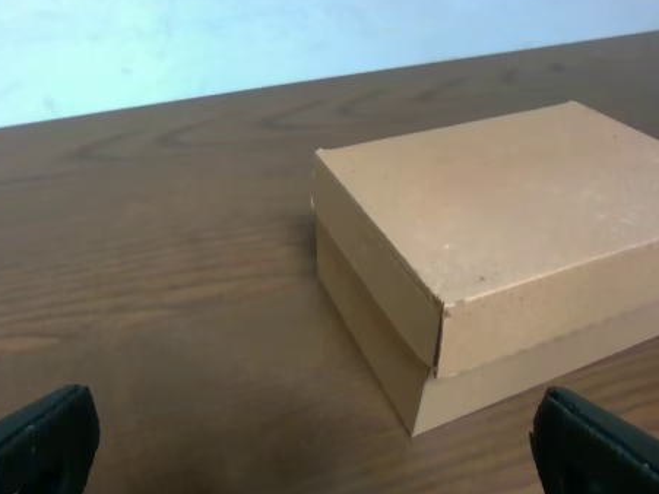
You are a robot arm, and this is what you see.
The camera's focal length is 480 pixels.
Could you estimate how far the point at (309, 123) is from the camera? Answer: ~52.5 centimetres
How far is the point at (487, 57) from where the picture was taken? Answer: ~69.5 centimetres
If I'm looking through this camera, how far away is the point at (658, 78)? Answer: ~63.6 centimetres
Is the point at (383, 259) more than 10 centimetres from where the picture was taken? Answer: yes
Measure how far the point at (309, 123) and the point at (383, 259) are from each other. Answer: ~34.4 centimetres
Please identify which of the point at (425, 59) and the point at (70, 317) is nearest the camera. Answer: the point at (70, 317)
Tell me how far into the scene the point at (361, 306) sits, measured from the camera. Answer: ~27.5 centimetres
